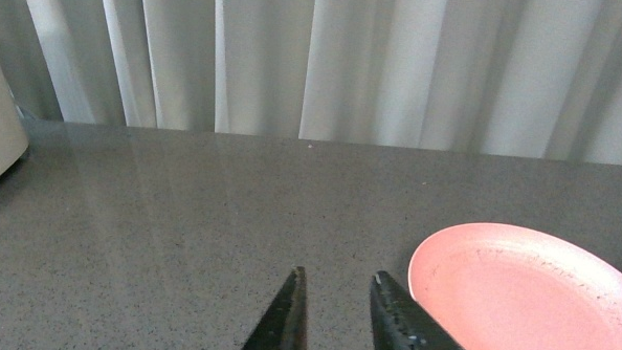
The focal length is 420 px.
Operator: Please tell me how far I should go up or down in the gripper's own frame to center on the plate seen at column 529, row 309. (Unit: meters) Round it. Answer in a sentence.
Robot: Jog 0.23m down.
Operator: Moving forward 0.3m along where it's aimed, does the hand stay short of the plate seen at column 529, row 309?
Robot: no
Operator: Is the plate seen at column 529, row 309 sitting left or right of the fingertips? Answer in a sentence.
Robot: I'm going with right.
